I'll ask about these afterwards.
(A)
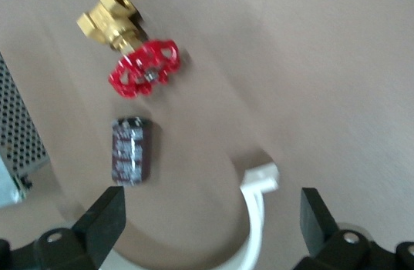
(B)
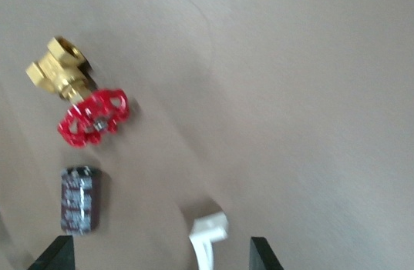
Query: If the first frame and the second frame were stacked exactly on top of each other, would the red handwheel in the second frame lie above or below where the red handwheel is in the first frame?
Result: below
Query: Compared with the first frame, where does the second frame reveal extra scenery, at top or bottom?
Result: top
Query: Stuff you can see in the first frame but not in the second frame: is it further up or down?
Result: down
